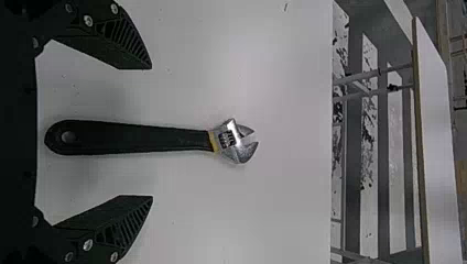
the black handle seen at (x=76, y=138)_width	0.022 metres
